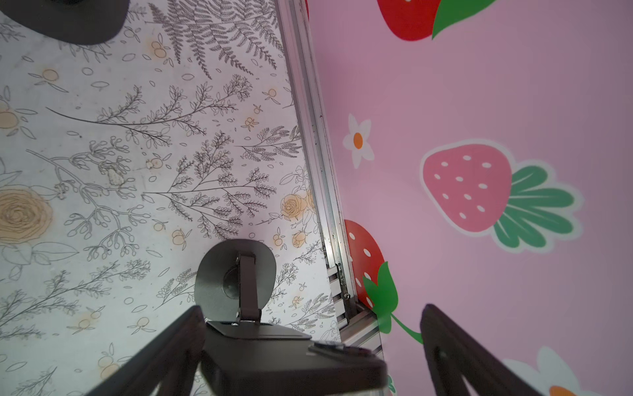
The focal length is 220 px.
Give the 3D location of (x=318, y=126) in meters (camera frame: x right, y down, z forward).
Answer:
(0.008, -0.090, 0.325)

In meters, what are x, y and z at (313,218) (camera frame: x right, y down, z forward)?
(0.001, 0.030, 0.278)

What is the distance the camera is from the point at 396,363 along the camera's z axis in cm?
31.0

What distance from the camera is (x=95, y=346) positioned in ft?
0.615

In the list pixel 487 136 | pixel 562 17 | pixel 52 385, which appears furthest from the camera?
pixel 52 385

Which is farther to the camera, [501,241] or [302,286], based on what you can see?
[302,286]

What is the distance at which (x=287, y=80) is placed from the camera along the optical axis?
0.258m

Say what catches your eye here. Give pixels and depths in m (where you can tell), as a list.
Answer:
- dark phone (291, 356)
- grey round-based phone stand (233, 275): 0.232 m

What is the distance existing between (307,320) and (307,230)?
4.20 inches

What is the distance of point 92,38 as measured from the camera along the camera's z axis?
0.181m

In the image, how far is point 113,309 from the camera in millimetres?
192

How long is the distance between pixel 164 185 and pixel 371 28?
243 millimetres

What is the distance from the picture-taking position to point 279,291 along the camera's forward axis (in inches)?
10.24

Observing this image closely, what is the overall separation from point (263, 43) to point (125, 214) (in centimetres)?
20.9

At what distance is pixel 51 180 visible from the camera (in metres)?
0.173

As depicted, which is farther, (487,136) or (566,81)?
(487,136)

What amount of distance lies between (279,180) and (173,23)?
0.169 meters

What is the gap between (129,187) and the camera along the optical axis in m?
0.195
